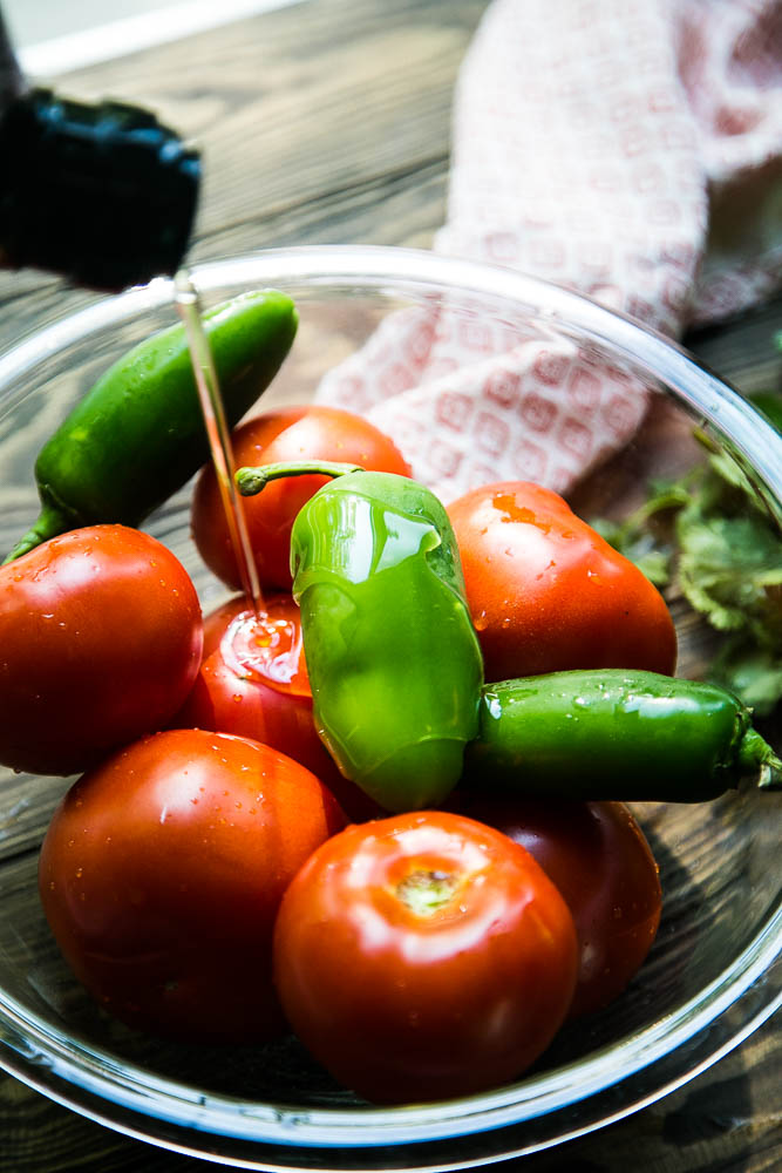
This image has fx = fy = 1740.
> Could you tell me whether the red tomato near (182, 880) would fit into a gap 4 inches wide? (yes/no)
yes
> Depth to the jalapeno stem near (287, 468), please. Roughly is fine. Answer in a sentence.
Seen from the camera, the jalapeno stem near (287, 468) lies at a depth of 15 inches.
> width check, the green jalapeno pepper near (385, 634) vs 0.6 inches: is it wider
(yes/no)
yes
